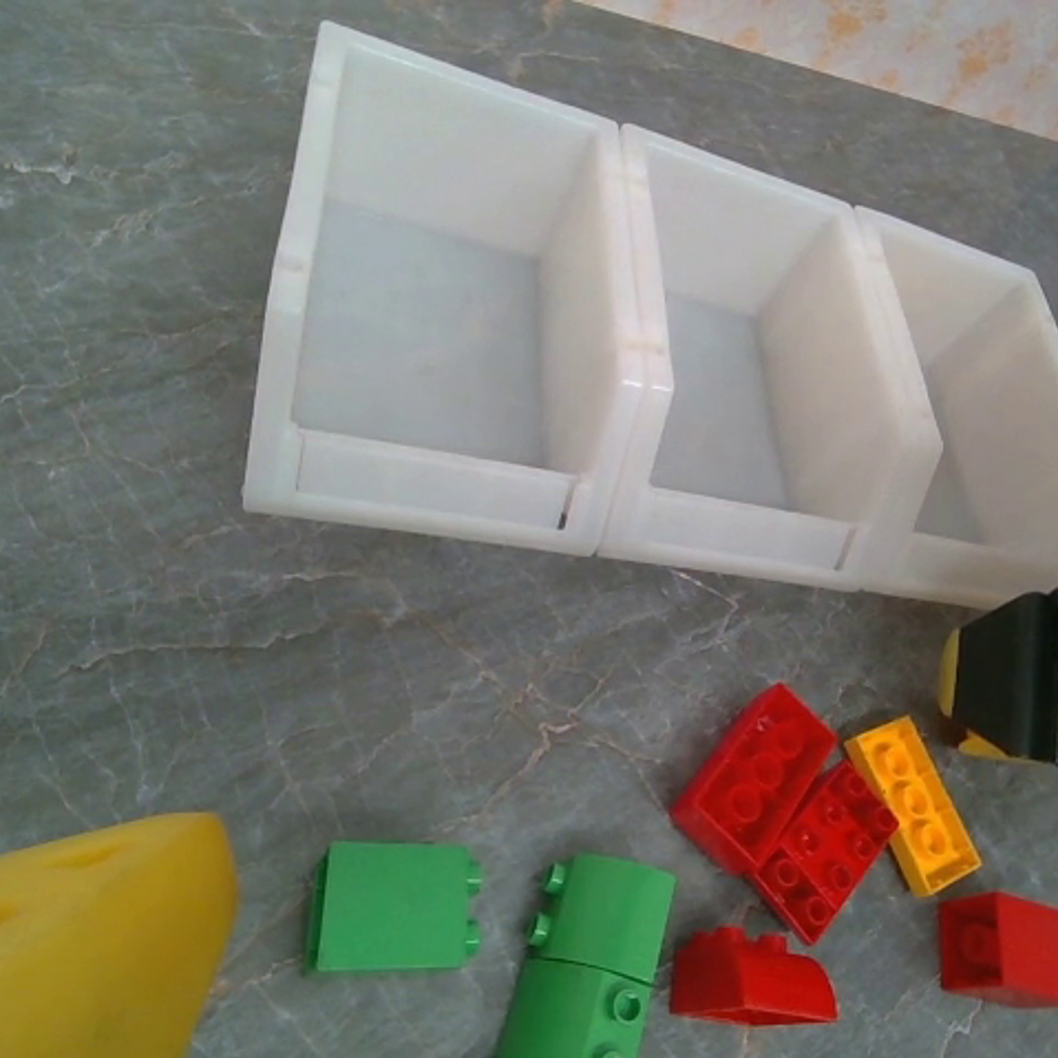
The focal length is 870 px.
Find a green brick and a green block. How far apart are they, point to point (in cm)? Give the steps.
Green brick: pixel (570, 1010), depth ≈ 24.5 cm
Green block: pixel (389, 900), depth ≈ 23.2 cm
Difference in the image plane ≈ 6.0 cm
Depth difference = 24.5 - 23.2 = 1.3 cm
Distance = √(difference in the image plane² + depth difference²) = √(6.0² + 1.3²) = 6.1 cm
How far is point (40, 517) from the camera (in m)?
0.27
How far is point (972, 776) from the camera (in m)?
0.38
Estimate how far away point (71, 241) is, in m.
0.32
